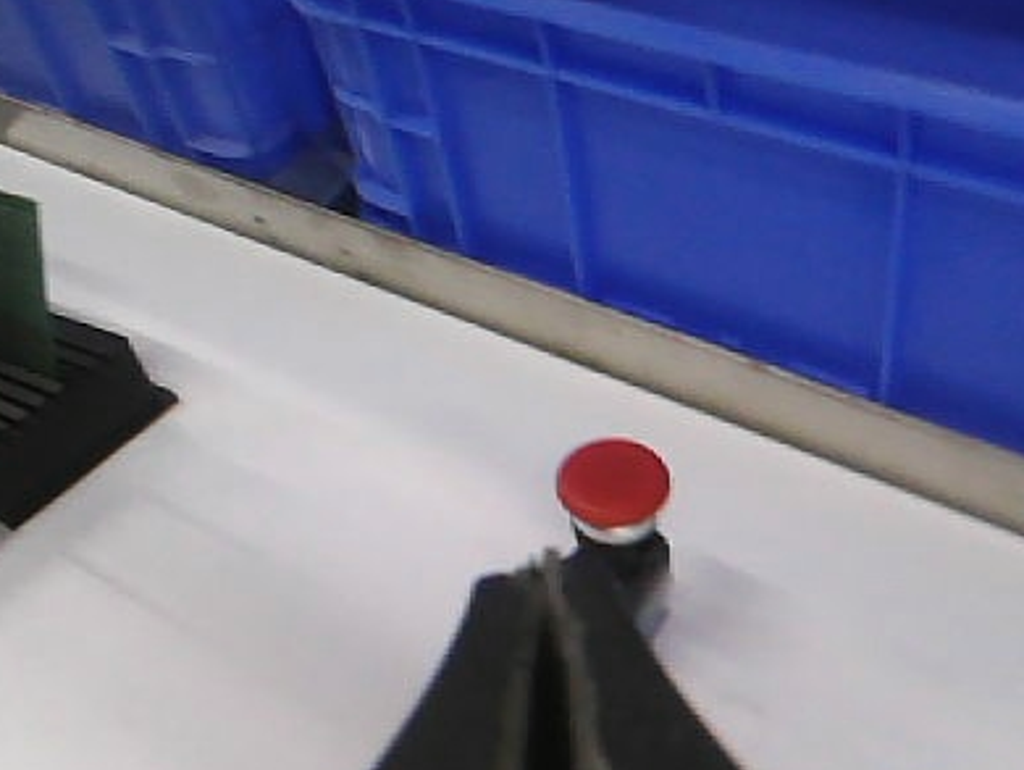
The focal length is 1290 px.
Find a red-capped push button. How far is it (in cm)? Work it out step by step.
Location: (613, 484)
Opposite edges: (557, 487), (668, 487)
Size in the image = 668 - 557 = 111 px
Physical size: about 3.6 cm
Depth = focal length * physical size / size in the image = 1290 * 3.6 / 111 = 41.8 cm
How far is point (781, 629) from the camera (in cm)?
46.6
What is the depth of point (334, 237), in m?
0.638
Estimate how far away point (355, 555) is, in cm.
50.5
